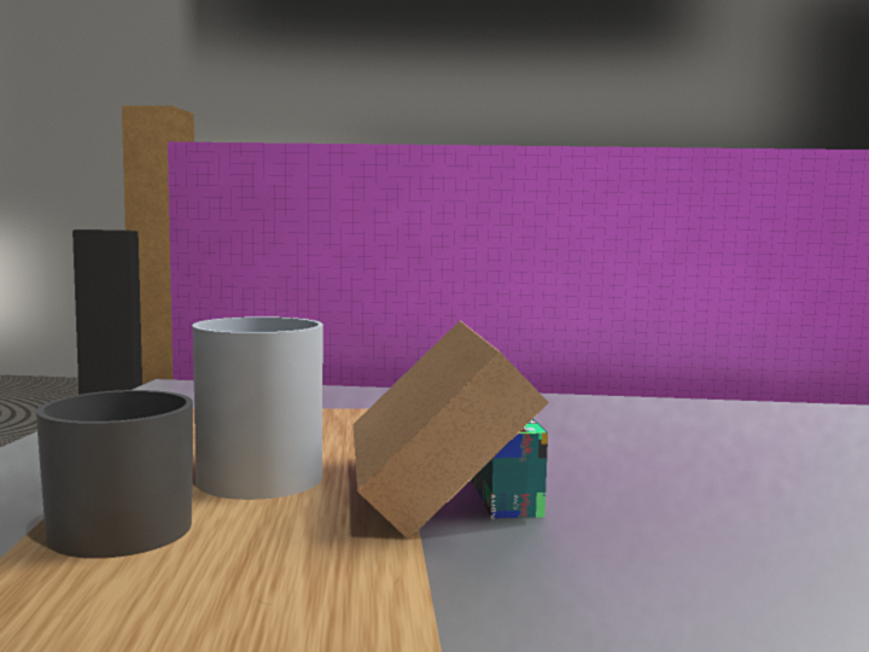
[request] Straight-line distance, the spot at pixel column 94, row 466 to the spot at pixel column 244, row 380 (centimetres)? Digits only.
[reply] 11.7
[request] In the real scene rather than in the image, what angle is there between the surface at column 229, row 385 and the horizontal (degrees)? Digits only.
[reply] 90
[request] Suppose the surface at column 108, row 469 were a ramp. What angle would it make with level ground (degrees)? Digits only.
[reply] 88
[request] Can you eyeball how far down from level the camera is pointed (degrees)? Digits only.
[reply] 7
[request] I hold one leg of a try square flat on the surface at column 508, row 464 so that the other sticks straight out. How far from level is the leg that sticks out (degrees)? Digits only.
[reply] 0
